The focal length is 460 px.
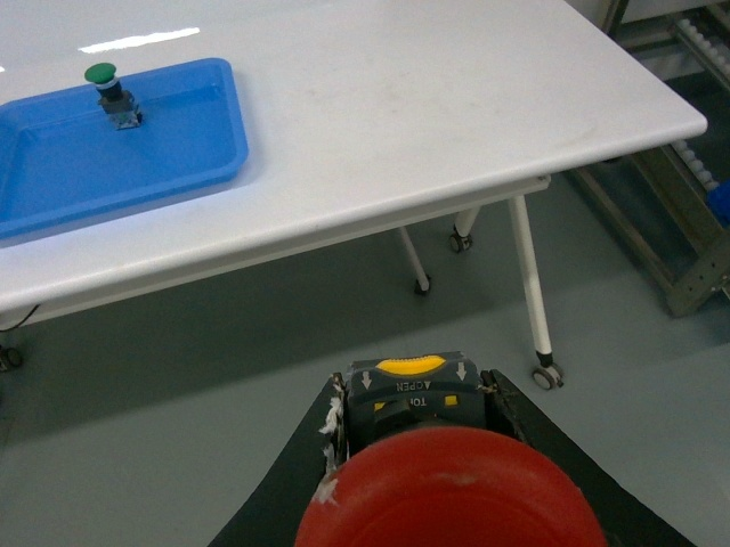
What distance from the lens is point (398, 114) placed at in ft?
1.98

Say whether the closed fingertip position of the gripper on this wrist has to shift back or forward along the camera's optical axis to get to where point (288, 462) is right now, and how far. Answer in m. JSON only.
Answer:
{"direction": "back", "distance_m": 0.030}

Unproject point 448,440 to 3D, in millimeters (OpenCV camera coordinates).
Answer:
(10, 22, 66)

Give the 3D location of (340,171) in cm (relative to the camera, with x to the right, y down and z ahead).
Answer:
(-4.2, -13.7, 54.8)

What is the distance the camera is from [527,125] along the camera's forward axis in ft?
1.90

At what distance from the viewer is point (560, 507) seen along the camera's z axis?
6.5cm

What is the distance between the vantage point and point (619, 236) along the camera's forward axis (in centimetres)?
138.5

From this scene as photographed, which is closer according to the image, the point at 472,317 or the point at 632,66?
the point at 632,66

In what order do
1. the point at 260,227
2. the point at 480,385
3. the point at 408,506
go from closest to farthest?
the point at 408,506, the point at 480,385, the point at 260,227

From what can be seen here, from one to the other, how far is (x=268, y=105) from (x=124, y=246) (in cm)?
27.3

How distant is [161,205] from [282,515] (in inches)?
21.27

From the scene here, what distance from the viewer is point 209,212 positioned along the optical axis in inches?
20.59

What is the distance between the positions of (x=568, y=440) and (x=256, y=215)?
1.577 ft

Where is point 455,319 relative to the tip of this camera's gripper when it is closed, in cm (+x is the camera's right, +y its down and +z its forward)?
(20.7, 6.7, 115.0)

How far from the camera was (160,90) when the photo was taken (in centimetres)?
64.5

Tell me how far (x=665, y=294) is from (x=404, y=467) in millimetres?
1438

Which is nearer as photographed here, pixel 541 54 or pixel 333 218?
pixel 333 218

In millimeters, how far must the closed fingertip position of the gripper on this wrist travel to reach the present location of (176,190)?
491

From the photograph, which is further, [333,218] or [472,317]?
[472,317]

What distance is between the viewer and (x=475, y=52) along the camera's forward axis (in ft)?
2.22

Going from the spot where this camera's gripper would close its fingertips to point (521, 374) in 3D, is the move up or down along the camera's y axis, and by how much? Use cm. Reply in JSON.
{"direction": "down", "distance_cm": 19.7}

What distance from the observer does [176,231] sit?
0.51m

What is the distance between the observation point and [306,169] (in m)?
0.55

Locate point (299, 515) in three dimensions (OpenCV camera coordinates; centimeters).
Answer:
(-1.0, 3.1, 6.2)

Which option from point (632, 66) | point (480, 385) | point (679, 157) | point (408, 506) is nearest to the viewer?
point (408, 506)

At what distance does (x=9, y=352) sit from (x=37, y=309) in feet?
2.96

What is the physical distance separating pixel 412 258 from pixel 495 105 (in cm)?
67.9
